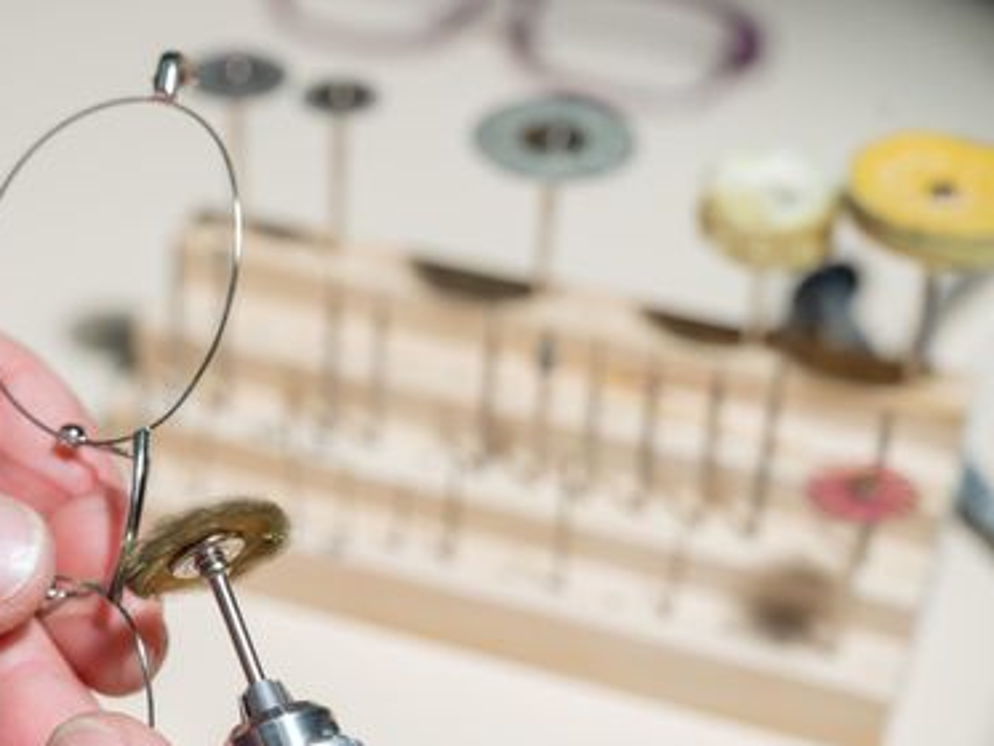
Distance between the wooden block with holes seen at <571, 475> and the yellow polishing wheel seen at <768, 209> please 6.0cm
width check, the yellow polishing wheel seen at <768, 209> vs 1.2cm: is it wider yes
